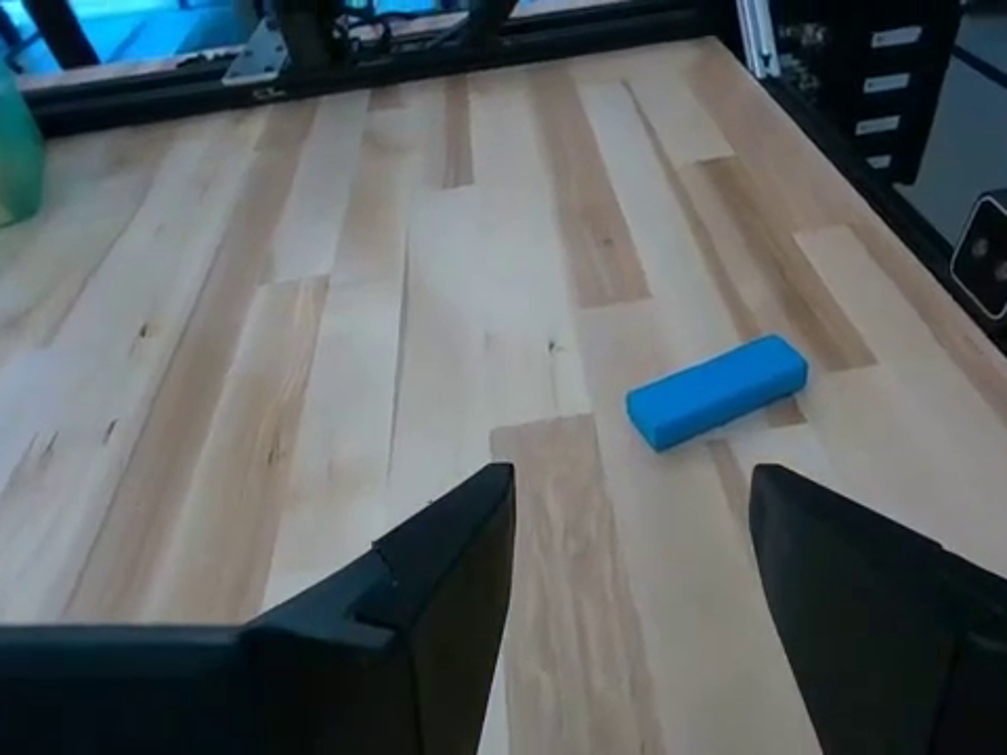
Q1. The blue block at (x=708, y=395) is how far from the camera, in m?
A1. 0.278 metres

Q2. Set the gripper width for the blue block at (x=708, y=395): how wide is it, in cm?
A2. 2.8 centimetres

